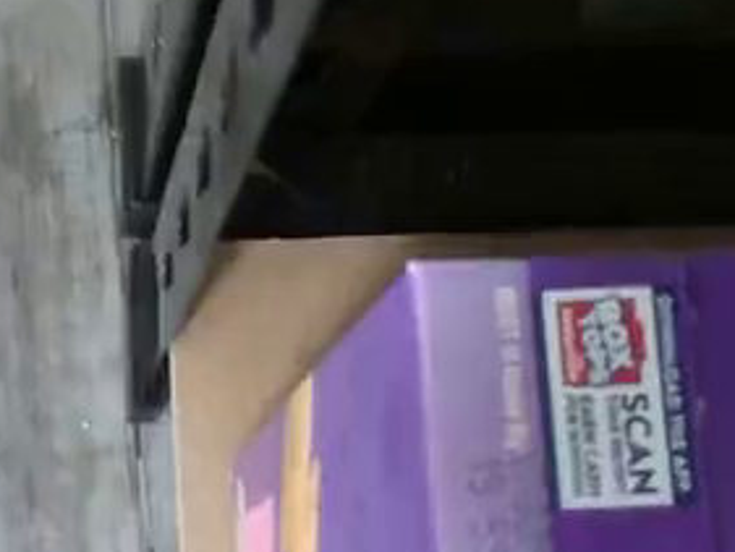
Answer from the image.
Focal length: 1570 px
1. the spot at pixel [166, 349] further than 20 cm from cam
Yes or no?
Yes
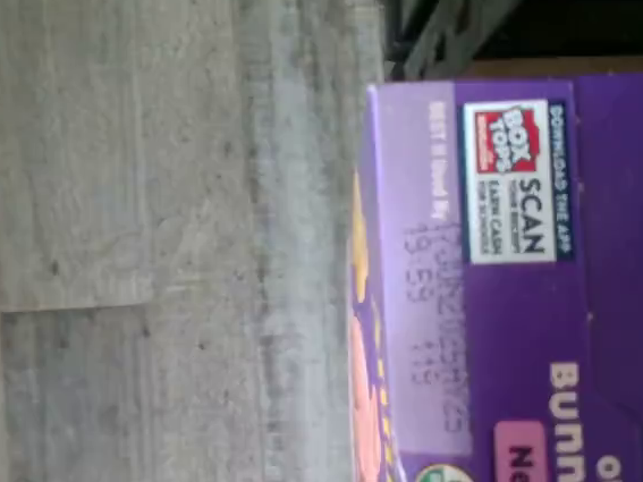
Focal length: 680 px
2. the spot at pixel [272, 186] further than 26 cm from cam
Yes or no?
Yes
